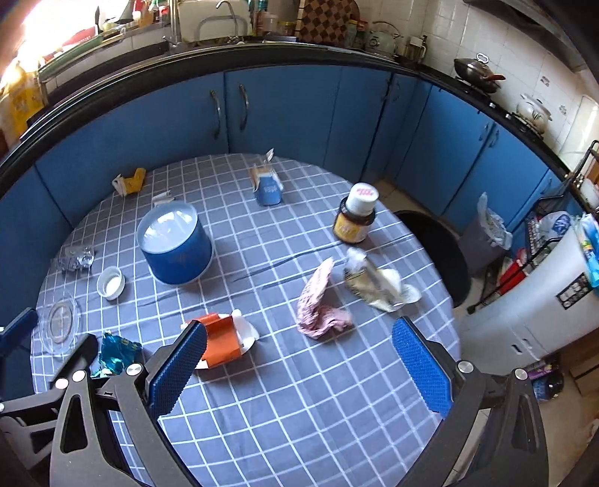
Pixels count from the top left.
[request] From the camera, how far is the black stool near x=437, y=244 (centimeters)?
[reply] It's 45.4 cm away.
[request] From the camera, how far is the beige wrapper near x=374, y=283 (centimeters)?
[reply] It's 21.5 cm away.
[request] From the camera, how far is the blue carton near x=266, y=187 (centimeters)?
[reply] It's 29.3 cm away.
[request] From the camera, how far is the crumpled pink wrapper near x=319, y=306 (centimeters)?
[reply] It's 21.8 cm away.
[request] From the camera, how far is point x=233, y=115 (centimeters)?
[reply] It's 40.1 cm away.
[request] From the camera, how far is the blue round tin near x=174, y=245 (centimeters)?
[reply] It's 19.0 cm away.
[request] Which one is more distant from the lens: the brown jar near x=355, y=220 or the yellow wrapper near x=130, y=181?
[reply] The yellow wrapper is further away.
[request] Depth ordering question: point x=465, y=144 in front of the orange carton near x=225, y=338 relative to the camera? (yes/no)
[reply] No.
